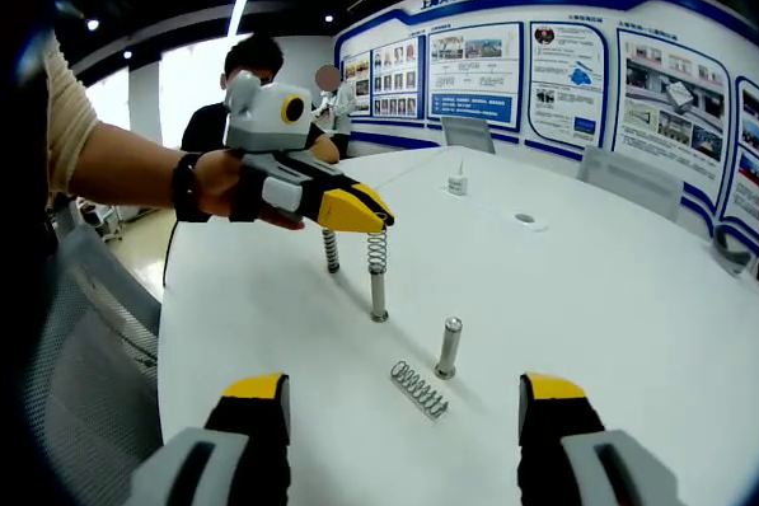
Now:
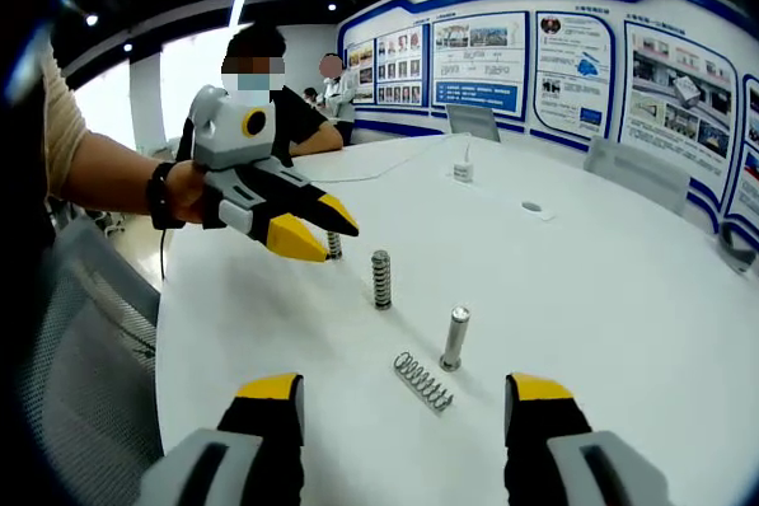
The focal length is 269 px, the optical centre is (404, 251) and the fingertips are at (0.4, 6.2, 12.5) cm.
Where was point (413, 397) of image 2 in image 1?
[409, 404]
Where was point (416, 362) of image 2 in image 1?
[412, 371]
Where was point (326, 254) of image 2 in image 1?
[325, 267]
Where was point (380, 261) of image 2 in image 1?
[377, 273]
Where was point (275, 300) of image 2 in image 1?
[274, 310]
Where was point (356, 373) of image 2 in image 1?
[353, 381]
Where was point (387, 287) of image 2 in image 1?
[383, 300]
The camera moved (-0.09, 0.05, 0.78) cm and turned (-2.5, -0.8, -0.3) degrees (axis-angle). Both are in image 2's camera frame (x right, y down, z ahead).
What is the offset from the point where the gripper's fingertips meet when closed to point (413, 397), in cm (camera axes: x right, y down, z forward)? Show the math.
Match in image 1: (409, 404)
Lens distortion: too large to triangulate
Depth by eye ≈ 16.9 cm
Right of the camera ≈ 0.6 cm
Down from the camera ≈ 10.2 cm
From the fingertips = (right, down, depth) - fingertips = (0.6, 10.2, 16.9) - (0.4, 6.2, 12.5) = (0.2, 4.0, 4.4) cm
If I closed now, would that point be between the fingertips? no
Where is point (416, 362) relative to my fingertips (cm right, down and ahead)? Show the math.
Match in image 1: (412, 371)
Lens distortion: small
With the camera's turn undone = (412, 371) rotated by (2.5, 0.8, 0.3) degrees = (415, 357)
Disparity in y = 357 - 362 = -5 px, too small to triangulate
Depth by eye ≈ 18.3 cm
Right of the camera ≈ 0.8 cm
Down from the camera ≈ 8.1 cm
From the fingertips = (right, down, depth) - fingertips = (0.8, 8.1, 18.3) - (0.4, 6.2, 12.5) = (0.4, 1.9, 5.8) cm
If I closed now, would that point be between the fingertips? no
